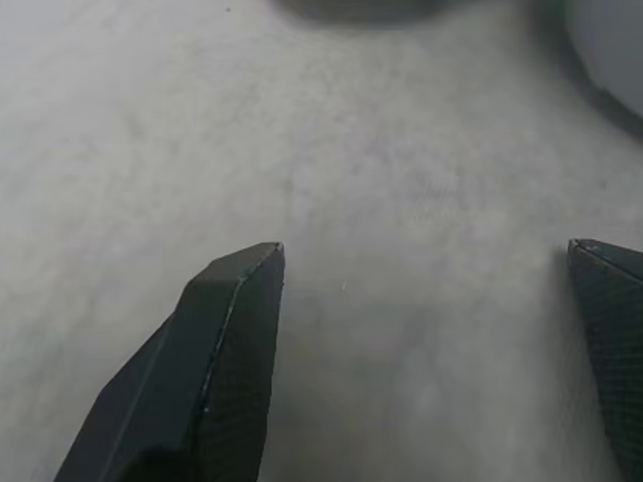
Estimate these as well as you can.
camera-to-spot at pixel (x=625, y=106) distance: 11.8 centimeters
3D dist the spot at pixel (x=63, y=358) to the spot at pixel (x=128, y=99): 6.6 centimeters
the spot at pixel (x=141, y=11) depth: 16.9 centimeters
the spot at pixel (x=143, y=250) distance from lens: 11.9 centimeters
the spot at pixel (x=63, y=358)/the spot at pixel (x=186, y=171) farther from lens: The spot at pixel (x=186, y=171)
